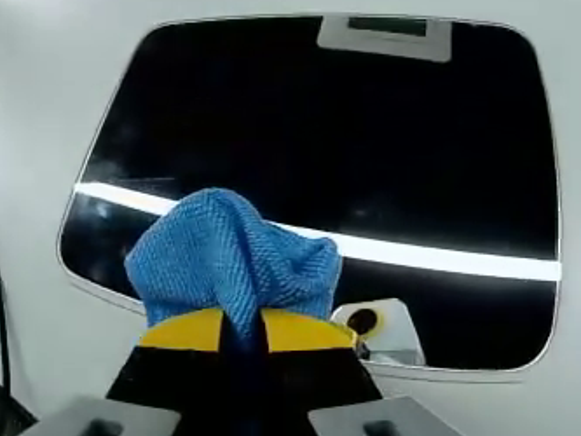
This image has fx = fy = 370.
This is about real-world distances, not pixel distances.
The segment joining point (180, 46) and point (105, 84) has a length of 0.059 m.
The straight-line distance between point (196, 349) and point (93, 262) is 0.103 m.
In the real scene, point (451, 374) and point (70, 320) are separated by 0.175 m, point to point.
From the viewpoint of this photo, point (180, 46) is 0.193 m away.
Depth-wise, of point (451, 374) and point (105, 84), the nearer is point (451, 374).
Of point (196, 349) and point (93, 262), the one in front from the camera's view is point (196, 349).
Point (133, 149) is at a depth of 0.176 m.
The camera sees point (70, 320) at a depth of 0.160 m.
